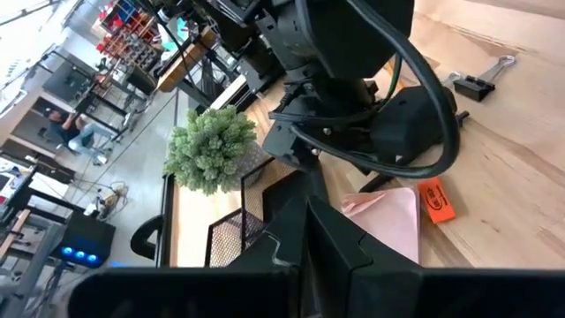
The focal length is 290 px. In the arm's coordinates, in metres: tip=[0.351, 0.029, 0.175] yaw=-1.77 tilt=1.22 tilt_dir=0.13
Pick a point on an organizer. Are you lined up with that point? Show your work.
Organizer: pixel (231, 238)
Where the gripper would land if lowered straight down: (465, 316)
Gap right in the image ≈ -0.168 m
Gap up in the image ≈ 0.083 m
Image right, in the arm's axes = (cos(yaw), sin(yaw)) = (cos(-1.77), sin(-1.77)) = (-0.198, -0.980)
Image up, in the arm's axes = (-sin(yaw), cos(yaw)) = (0.980, -0.198)
Move = gap right * image right + gap up * image up = -0.168 * (-0.198, -0.980) + 0.083 * (0.980, -0.198) = (0.115, 0.148) m
Target = tip + move = (0.351, 0.029) + (0.115, 0.148) = (0.466, 0.177) m
Length of the move = sqrt(0.115^2 + 0.148^2) = 0.187 m
Lined up (within 0.02 m)? 0.187 >= 0.02, so no
